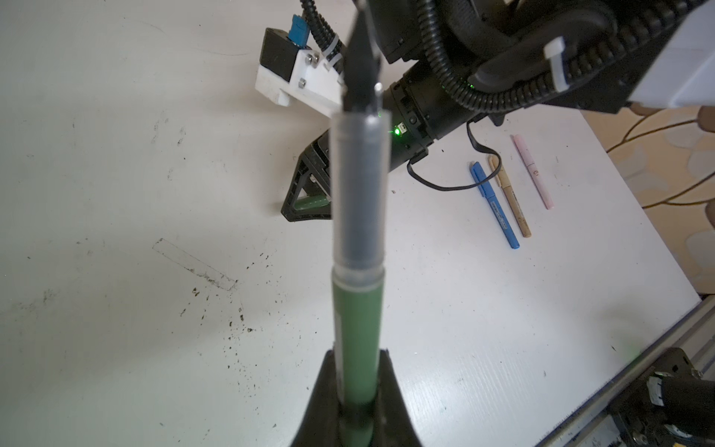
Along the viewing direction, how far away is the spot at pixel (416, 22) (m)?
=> 0.148
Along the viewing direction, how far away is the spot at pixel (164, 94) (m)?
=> 0.299
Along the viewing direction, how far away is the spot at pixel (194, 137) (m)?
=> 0.293
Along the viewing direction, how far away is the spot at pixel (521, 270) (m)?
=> 0.364
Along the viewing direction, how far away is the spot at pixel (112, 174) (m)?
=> 0.255
